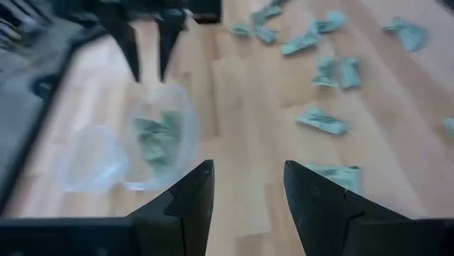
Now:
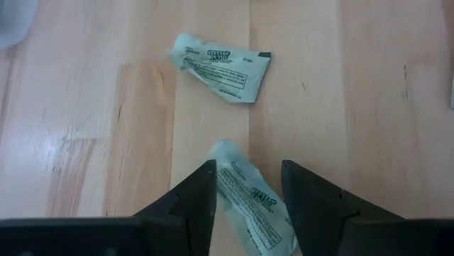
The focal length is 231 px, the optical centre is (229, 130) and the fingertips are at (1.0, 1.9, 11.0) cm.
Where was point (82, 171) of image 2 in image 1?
out of view
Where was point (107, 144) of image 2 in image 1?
[271, 235]
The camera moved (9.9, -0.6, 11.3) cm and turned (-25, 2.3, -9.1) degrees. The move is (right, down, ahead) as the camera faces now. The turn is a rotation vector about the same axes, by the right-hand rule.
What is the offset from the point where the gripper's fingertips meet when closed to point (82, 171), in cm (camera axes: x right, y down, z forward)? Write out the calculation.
In image 1: out of view, so can't triangulate
Estimated depth ~ 14.3 cm
Right of the camera = (x - centre x) * depth / focal length = (82 - 229) * 14.3 / 231 = -9.1 cm
Down from the camera = (y - centre y) * depth / focal length = (171 - 130) * 14.3 / 231 = 2.5 cm
From the fingertips = (right, down, depth) - fingertips = (-9.1, 2.5, 14.3) - (1.0, 1.9, 11.0) = (-10.1, 0.6, 3.3) cm
If I closed now, would that point be between the fingertips? no
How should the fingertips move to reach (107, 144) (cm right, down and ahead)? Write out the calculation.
In image 1: (271, 235)
Lens distortion: small
Corrected for the turn = (271, 235) rotated by (25, -2.3, 9.1) degrees = (250, 132)
Disparity in x = 250 - 107 = 143 px
Pixels from centre = 250 - 229 = 21 px
Depth = (focal length * move right - pixels from centre * move ahead) / disparity = (231 * 9.9 - 21 * 11.3) / 143 = (2286.9 - 237.3) / 143 = 2049.6 / 143 = 14.3 cm
Right of the camera = (x - centre x) * depth / focal length = (107 - 229) * 14.3 / 231 = -7.6 cm
Down from the camera = (y - centre y) * depth / focal length = (144 - 130) * 14.3 / 231 = 0.9 cm
From the fingertips = (right, down, depth) - fingertips = (-7.6, 0.9, 14.3) - (1.0, 1.9, 11.0) = (-8.6, -1.0, 3.3) cm
If I closed now, would that point be between the fingertips? no
